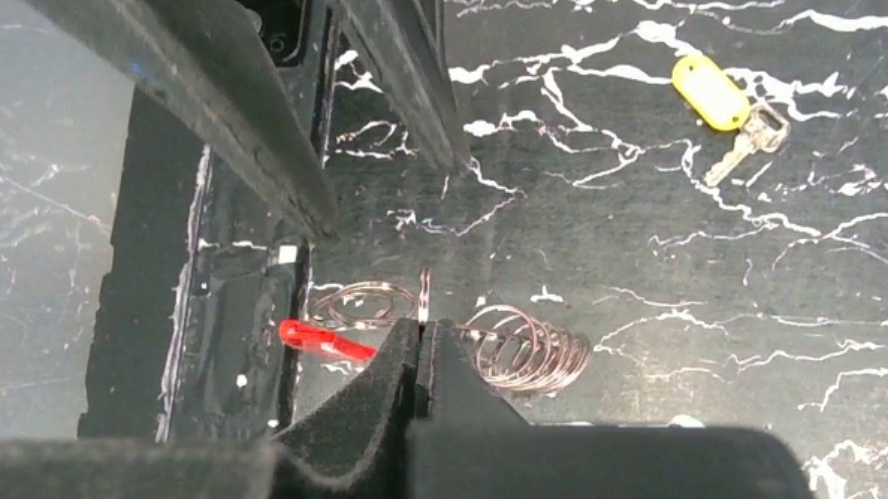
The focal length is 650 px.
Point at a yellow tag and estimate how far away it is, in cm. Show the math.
Pixel: (709, 91)
Edges: (679, 62), (742, 125)
Apparent size = √((742 − 679)² + (125 − 62)²) = 89 px
Physical size ≈ 4.9 cm
Depth = focal length × physical size / apparent size = 650 × 4.9 / 89 = 35.8 cm
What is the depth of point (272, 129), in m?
0.133
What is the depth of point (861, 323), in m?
0.315
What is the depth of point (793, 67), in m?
0.344
